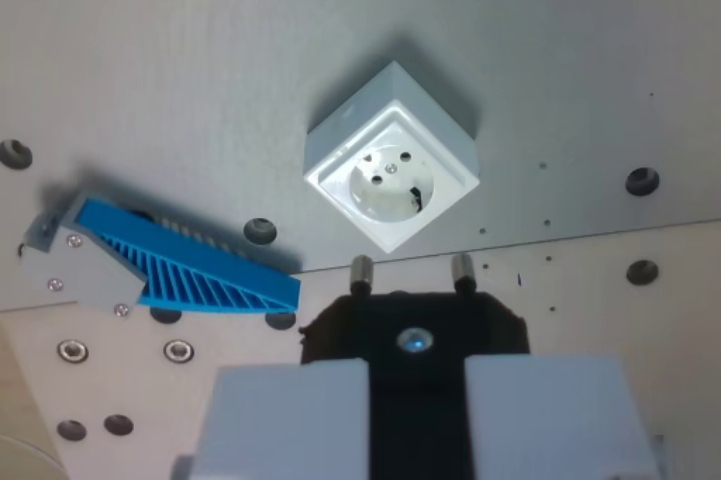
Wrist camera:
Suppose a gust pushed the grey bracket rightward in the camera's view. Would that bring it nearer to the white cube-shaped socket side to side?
yes
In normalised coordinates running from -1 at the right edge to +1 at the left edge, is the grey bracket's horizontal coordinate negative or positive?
positive
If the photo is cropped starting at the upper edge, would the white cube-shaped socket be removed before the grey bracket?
yes
